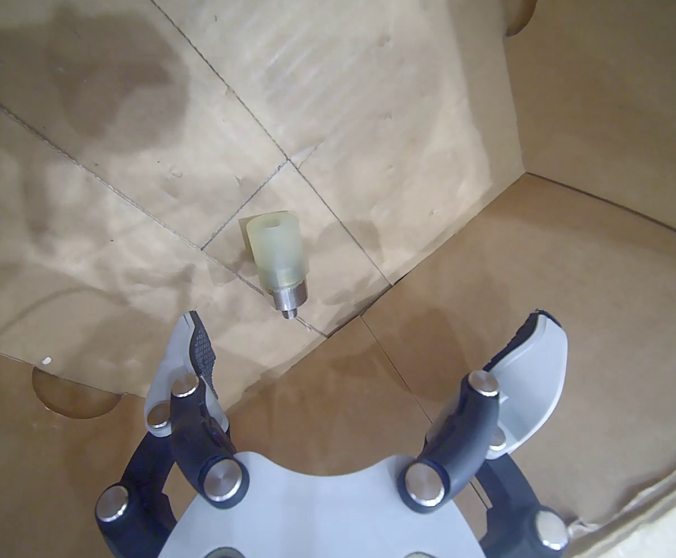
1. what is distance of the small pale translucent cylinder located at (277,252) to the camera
5.0 in
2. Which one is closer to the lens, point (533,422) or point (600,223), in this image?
Point (533,422)
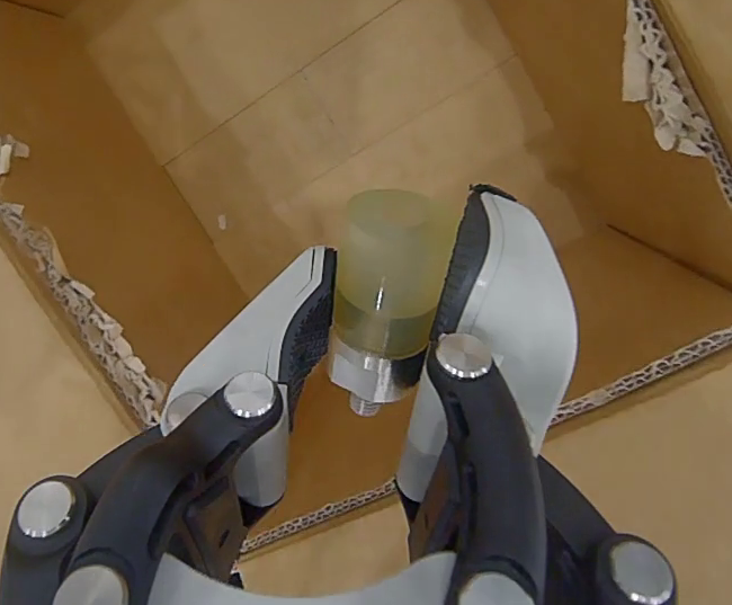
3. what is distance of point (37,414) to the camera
8.0 in
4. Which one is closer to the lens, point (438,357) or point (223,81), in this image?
Point (438,357)
